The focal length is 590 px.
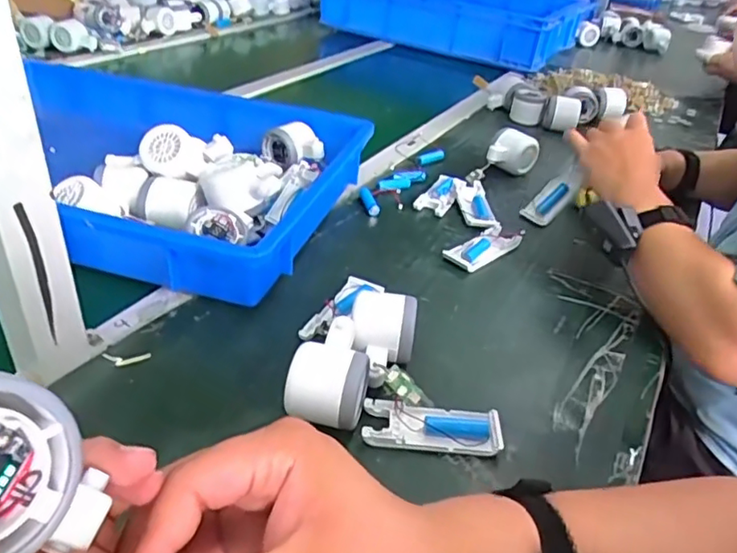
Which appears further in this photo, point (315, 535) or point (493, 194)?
point (493, 194)

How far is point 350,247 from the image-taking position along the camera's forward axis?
0.66m

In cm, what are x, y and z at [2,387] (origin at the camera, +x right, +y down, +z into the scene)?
(-10.6, 3.2, 17.0)

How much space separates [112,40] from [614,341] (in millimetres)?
1106

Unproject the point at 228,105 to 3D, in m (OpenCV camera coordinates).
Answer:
(-0.195, -0.238, 0.822)

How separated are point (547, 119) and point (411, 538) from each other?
90.0 centimetres

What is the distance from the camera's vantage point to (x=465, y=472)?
43.0 centimetres

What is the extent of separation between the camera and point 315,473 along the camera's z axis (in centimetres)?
24.3

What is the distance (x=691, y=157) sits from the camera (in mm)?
820

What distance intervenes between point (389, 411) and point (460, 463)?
66mm

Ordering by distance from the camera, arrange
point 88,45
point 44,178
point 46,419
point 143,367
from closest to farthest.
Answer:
1. point 46,419
2. point 44,178
3. point 143,367
4. point 88,45

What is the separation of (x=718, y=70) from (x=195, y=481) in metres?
1.45

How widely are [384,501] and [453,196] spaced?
56.5cm

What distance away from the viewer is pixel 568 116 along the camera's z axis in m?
1.05

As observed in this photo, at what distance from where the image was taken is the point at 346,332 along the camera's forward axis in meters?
0.46

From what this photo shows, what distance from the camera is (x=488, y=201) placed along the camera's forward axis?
77.2 cm

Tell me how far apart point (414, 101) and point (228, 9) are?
515 millimetres

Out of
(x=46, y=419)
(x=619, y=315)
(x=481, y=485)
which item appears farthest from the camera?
(x=619, y=315)

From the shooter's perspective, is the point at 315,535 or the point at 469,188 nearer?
the point at 315,535

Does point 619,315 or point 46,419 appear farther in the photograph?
point 619,315

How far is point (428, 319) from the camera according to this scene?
1.857 ft

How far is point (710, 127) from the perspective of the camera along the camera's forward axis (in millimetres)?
1185

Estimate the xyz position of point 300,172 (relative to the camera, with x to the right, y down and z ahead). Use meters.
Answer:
(-0.077, -0.117, 0.661)
